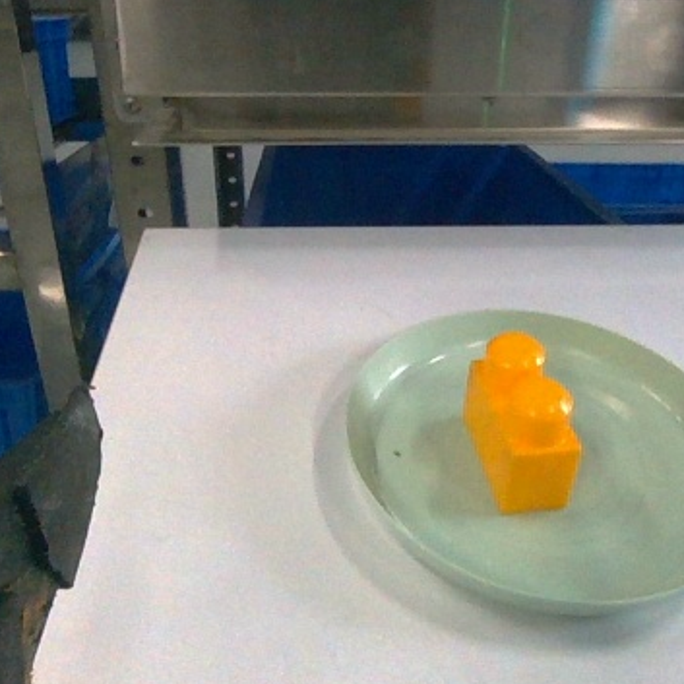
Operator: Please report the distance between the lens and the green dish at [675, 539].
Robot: approximately 325mm
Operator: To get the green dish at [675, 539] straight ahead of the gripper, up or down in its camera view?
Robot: down
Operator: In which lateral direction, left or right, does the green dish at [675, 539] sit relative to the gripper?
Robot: right
